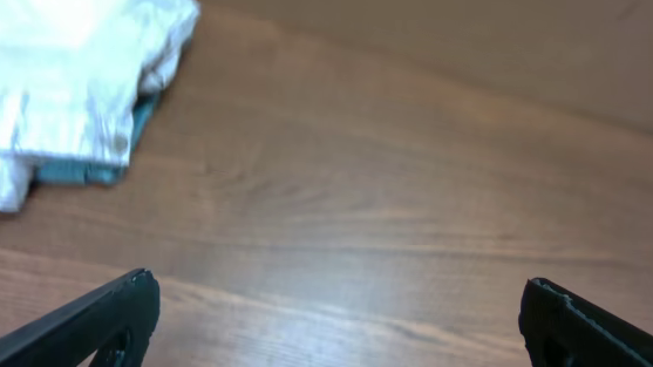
The distance separating the garment located at column 81, row 20 from the fingertips is 0.379 m.
